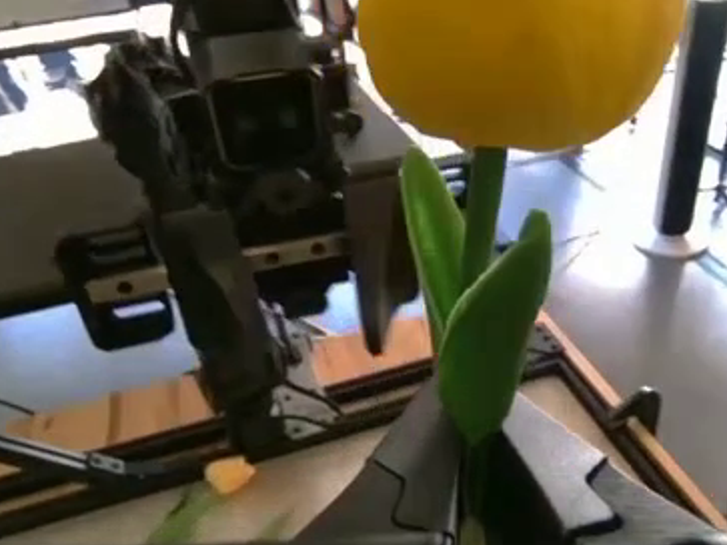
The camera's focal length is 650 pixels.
Input: From this vantage point, how far off is the point at 301,185 in inches? A rough figure will do. Just the number.
Output: 11
Input: Which of the point at 271,245 and the point at 611,145 is the camera farther from?
Output: point at 611,145
Input: Find the distance between the point at 657,337 and the camera. Give it in inches. A rough figure will do. Just the number.
Output: 83
Input: what is distance of the point at 325,165 to the camera
Give it in inches. A rough figure will do. Just the number.
Output: 12
Input: How far is the point at 699,25 from where the picture was taken in inches? A rough figure will do. Just the number.
Output: 83
